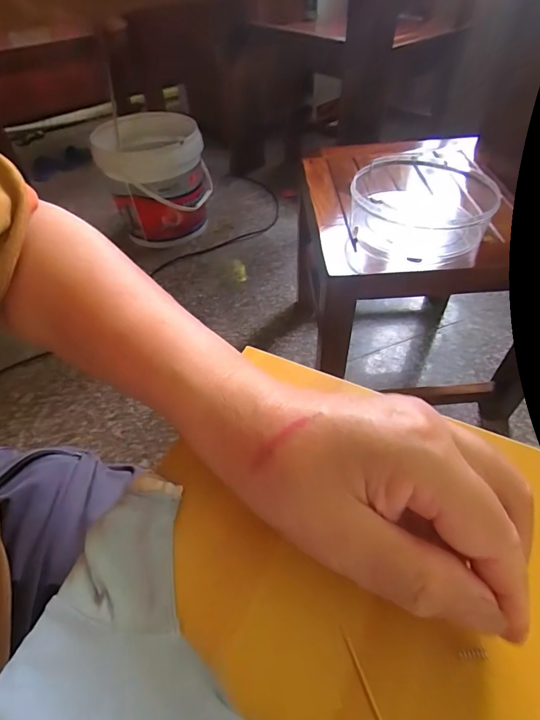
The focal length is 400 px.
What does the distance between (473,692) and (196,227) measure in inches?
52.58

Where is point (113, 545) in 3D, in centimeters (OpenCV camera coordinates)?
(-7.0, 8.3, 18.1)

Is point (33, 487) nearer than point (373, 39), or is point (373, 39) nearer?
point (33, 487)

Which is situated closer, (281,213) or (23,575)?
(23,575)

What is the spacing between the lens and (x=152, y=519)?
184 millimetres

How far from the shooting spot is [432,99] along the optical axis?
1.60 meters

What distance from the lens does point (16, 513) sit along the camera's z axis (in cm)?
27.7

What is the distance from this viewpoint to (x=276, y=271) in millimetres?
1223

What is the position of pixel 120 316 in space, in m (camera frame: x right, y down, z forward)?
(-0.072, -0.021, 0.193)

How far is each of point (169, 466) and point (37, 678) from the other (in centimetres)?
9.3

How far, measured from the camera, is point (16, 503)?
0.924 ft

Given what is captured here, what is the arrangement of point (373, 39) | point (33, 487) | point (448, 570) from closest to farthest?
point (448, 570)
point (33, 487)
point (373, 39)

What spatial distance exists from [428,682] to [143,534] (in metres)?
0.13

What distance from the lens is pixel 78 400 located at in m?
0.92

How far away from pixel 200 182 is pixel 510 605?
1.32m

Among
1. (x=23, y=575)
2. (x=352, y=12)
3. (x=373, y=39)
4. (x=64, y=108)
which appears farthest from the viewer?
(x=64, y=108)

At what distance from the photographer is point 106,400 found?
0.91m

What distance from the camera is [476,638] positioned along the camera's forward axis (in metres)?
0.15

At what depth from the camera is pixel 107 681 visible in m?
0.15

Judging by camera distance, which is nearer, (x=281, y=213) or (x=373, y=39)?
(x=373, y=39)

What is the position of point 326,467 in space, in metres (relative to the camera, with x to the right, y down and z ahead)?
(0.019, 0.036, 0.134)

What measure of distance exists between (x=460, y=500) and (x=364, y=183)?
62.9 cm

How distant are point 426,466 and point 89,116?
8.444 feet
